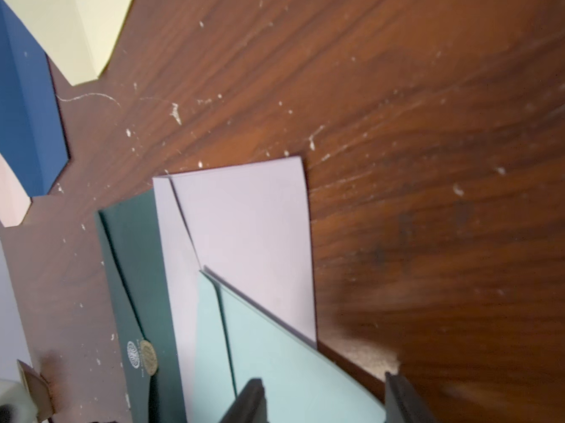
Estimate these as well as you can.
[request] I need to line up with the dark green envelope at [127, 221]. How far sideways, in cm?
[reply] 12.8 left
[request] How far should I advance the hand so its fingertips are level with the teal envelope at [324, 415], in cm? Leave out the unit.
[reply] 0.9
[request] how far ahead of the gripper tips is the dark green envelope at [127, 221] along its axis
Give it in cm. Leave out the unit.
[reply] 10.9
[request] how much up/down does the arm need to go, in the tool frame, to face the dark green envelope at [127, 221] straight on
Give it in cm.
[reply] 0.8 up
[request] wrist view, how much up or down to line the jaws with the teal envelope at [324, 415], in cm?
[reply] 2.6 down
